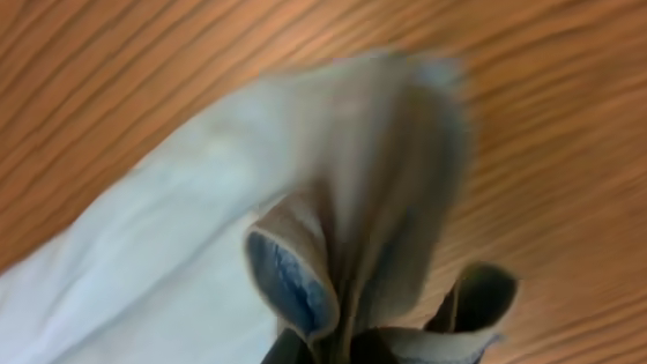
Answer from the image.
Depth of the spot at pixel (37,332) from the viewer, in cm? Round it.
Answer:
Around 21 cm
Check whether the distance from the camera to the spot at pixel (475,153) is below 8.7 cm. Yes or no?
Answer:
No
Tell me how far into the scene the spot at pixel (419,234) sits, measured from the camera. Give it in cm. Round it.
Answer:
Around 18 cm
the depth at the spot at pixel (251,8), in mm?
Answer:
Around 170 mm
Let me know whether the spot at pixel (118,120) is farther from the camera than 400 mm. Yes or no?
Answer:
No
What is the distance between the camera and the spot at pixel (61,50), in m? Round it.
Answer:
Around 0.18 m
